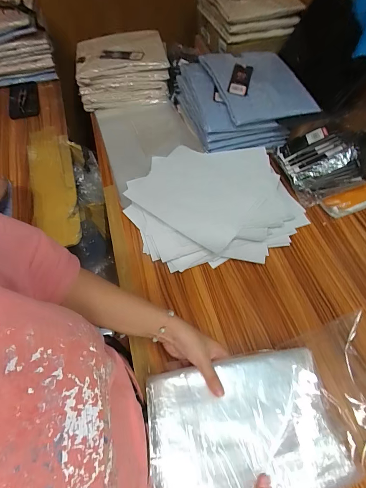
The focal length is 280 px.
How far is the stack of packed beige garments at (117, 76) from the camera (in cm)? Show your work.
Endpoints: (75, 67), (169, 67)
True span ≈ 27.8 cm
Apparent span = 169 − 75 = 94 px
Distance = focal length × true span / apparent span = 280 × 27.8 / 94 = 82.8 cm
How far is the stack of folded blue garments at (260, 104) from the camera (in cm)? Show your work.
Endpoints: (177, 107), (318, 107)
True span ≈ 35.6 cm
Apparent span = 318 − 177 = 141 px
Distance = focal length × true span / apparent span = 280 × 35.6 / 141 = 70.7 cm
